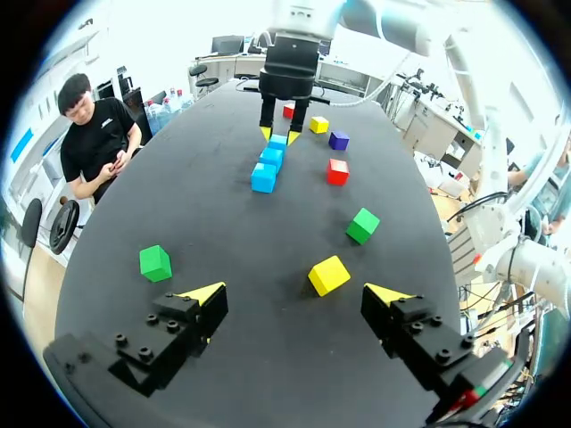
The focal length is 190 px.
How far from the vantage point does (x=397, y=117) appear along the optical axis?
2.053m

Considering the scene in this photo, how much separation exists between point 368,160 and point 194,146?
14.43 inches

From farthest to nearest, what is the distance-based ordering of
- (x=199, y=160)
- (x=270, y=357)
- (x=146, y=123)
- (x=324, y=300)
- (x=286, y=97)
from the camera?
(x=146, y=123) → (x=199, y=160) → (x=286, y=97) → (x=324, y=300) → (x=270, y=357)

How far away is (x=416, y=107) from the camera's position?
1543 millimetres

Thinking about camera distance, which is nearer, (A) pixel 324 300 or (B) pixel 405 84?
(A) pixel 324 300

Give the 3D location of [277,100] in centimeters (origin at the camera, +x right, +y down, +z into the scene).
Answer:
(-5.2, -37.7, 51.5)

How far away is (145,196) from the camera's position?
244 millimetres

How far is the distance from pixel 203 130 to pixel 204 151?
0.095 metres

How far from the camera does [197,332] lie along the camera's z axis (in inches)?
2.53

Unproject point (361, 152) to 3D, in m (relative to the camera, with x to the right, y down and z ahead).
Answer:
(0.151, -0.145, 0.382)

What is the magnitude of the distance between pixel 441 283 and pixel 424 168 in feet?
5.925

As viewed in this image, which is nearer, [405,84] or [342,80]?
[405,84]

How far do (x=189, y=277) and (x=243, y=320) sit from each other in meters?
0.080

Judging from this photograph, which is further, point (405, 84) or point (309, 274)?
point (405, 84)

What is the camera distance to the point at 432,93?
1.319 m

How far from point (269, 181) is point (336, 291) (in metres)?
0.169

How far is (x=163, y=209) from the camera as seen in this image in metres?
0.235

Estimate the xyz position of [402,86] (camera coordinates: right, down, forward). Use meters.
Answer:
(1.429, -1.735, 1.698)

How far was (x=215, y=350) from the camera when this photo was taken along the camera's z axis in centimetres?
14.5

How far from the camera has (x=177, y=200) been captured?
0.249 m

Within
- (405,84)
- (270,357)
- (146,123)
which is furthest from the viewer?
(405,84)

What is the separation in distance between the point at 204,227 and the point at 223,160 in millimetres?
144

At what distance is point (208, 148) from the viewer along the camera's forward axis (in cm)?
33.0
